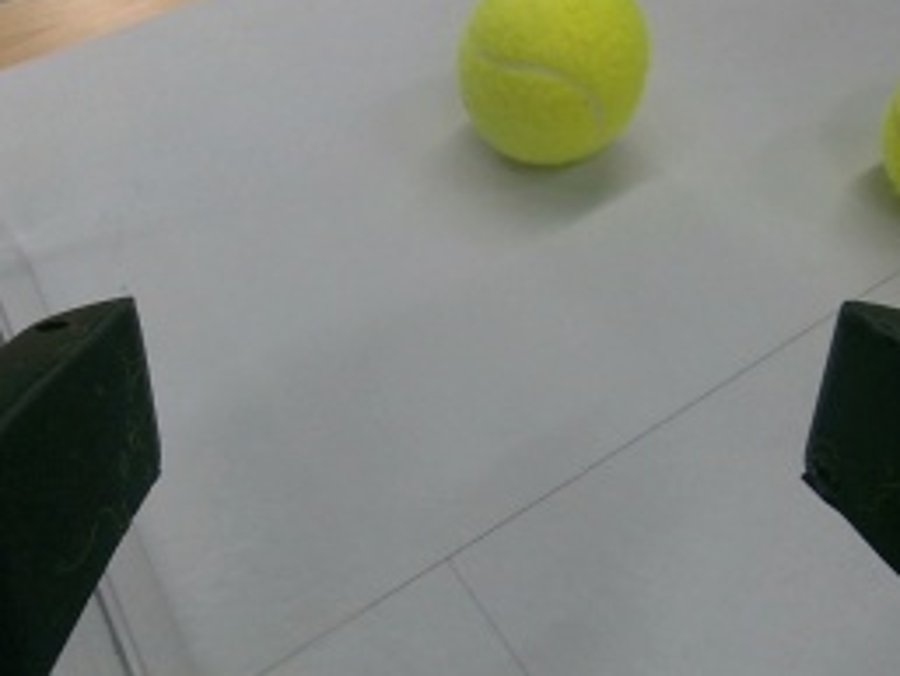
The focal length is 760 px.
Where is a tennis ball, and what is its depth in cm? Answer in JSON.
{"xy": [555, 47], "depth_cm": 23.7}
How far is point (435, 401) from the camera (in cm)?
23.1
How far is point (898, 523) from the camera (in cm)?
8.4
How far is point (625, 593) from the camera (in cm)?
19.7
